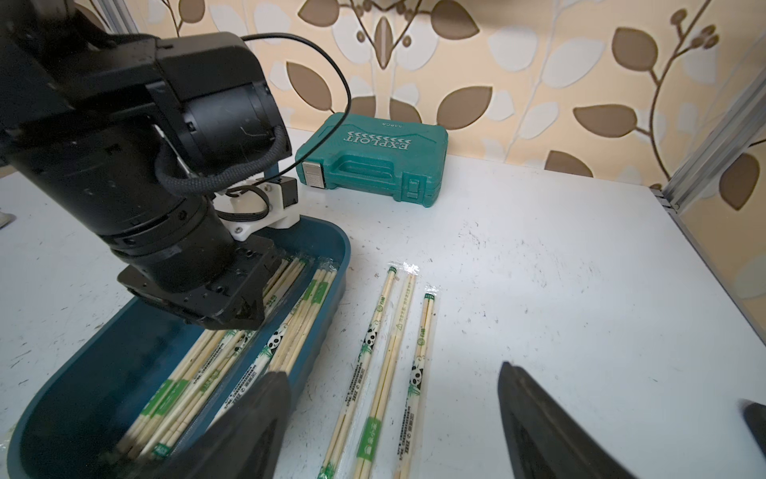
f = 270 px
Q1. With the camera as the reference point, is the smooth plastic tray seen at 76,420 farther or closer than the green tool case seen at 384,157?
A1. closer

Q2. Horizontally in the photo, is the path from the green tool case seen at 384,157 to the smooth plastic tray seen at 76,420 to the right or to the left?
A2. left

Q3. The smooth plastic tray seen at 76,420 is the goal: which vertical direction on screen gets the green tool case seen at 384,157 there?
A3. down

